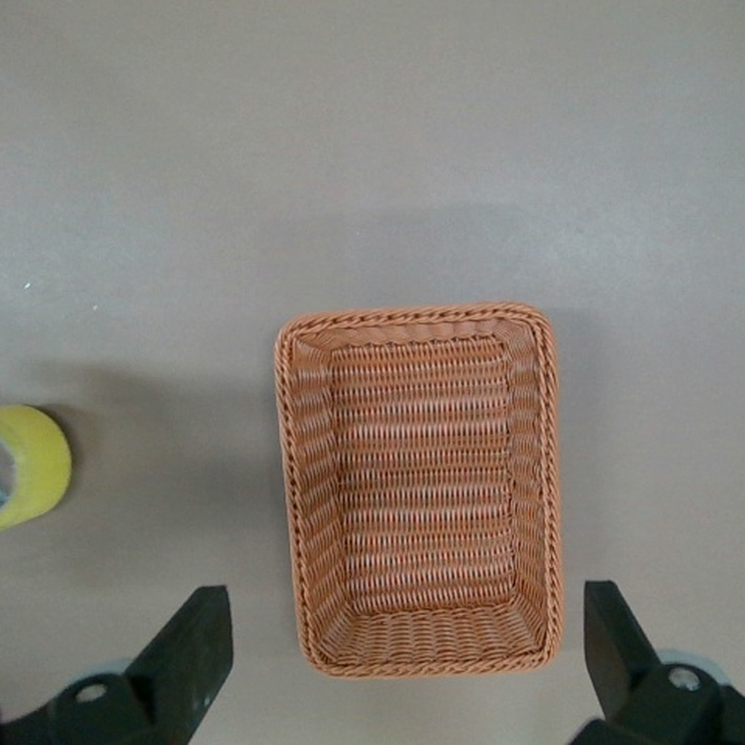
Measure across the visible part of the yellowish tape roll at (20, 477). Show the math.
True span ≈ 11.1 cm
Opposite edges: (9, 407), (9, 526)
Apparent span = 526 - 407 = 119 px
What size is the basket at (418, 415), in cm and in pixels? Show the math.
True span ≈ 33.3 cm
Opposite edges: (412, 309), (432, 673)
Apparent span = √((432 - 412)² + (673 - 309)²) = 365 px
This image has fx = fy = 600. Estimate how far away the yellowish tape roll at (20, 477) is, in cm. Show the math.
Depth = focal length × true span / apparent span = 600 × 11.1 / 119 = 56.0 cm
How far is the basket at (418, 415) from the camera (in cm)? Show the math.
Depth = focal length × true span / apparent span = 600 × 33.3 / 365 = 54.7 cm
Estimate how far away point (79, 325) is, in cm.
58.8
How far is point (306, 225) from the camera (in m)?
0.568
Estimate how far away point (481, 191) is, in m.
0.559
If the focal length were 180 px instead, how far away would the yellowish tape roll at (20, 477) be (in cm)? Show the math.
Depth = focal length × true span / apparent span = 180 × 11.1 / 119 = 16.8 cm
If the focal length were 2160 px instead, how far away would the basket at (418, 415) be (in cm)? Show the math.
Depth = focal length × true span / apparent span = 2160 × 33.3 / 365 = 197.1 cm
